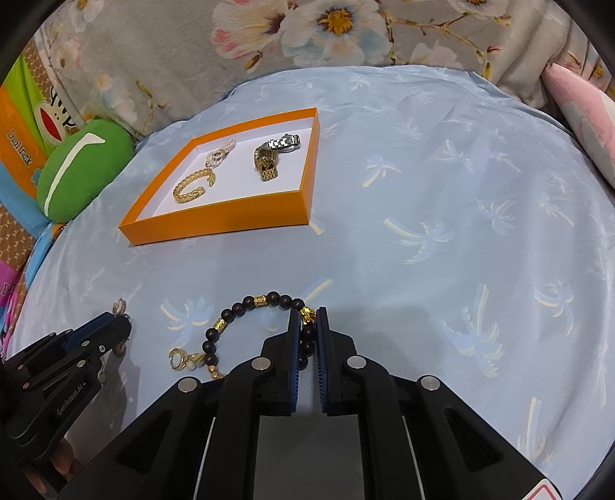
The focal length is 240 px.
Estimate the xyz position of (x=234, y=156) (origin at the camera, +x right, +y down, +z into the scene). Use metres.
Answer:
(-0.103, -0.142, 0.297)

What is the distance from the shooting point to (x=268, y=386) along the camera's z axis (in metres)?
0.071

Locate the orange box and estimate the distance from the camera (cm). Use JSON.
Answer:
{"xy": [215, 223], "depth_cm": 18.5}

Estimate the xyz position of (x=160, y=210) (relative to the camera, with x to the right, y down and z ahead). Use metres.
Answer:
(-0.184, -0.060, 0.251)

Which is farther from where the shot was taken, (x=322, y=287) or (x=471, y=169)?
(x=471, y=169)

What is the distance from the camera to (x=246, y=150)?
0.299m

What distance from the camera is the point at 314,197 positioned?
201 millimetres

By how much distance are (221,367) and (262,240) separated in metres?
0.097

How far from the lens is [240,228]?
18.7 centimetres

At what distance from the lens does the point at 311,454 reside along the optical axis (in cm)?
8.4

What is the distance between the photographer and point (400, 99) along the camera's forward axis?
0.294 metres

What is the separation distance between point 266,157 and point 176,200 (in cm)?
12.4

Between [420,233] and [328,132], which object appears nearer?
[420,233]

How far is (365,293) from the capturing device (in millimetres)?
135

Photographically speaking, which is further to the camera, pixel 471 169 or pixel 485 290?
pixel 471 169

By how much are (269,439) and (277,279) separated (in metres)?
0.098

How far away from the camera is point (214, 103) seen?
18.28 inches

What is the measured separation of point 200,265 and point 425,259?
0.543 feet

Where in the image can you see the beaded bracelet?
(246, 308)
